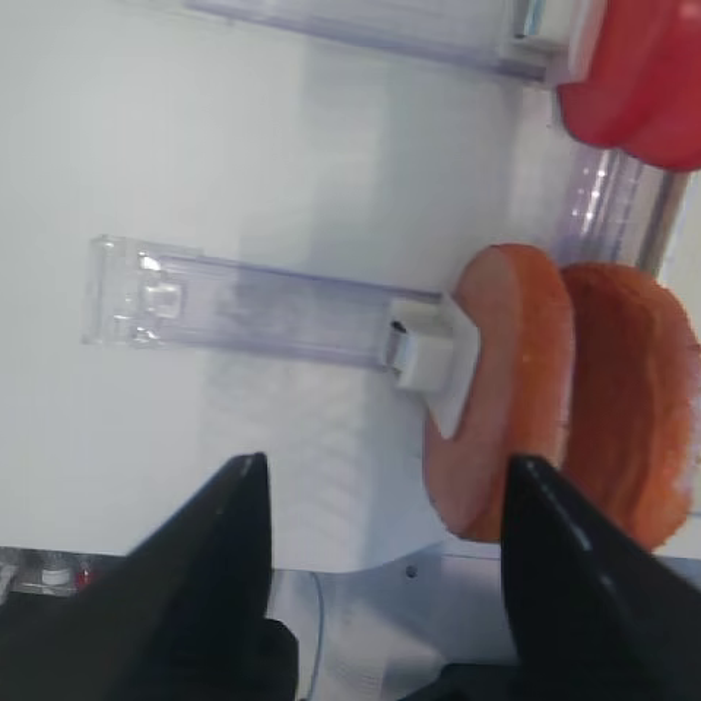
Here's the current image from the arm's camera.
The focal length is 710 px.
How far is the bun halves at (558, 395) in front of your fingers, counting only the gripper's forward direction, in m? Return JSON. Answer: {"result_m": 0.066}
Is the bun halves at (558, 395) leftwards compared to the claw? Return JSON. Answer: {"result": false}
